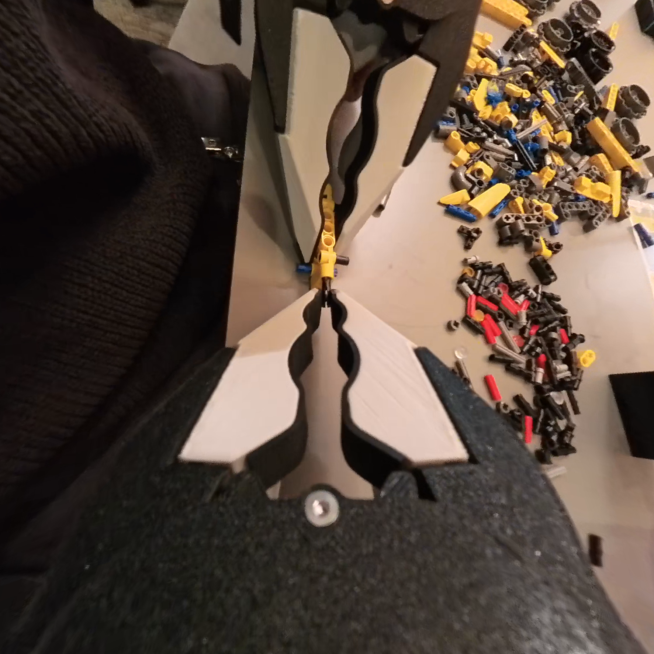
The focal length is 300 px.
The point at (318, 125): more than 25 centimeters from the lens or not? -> No
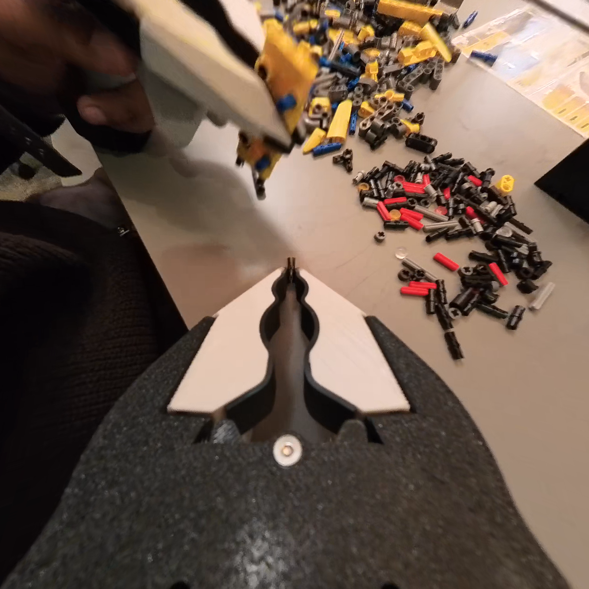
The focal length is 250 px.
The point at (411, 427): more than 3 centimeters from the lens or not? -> Yes
